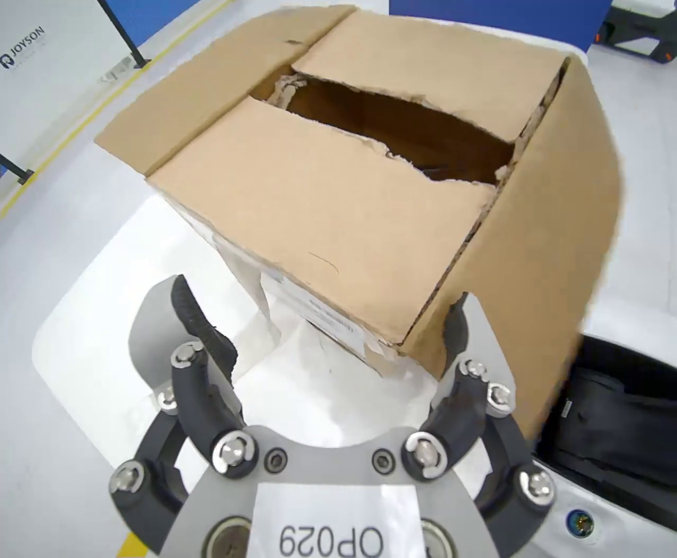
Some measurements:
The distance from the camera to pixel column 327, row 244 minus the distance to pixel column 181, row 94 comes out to -86 mm.
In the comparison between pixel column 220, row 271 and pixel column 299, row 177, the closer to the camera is pixel column 299, row 177.
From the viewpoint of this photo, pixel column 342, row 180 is 182 mm away.
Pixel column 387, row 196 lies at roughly 173 mm from the camera.
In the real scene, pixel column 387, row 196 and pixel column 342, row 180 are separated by 35 mm, point to point.
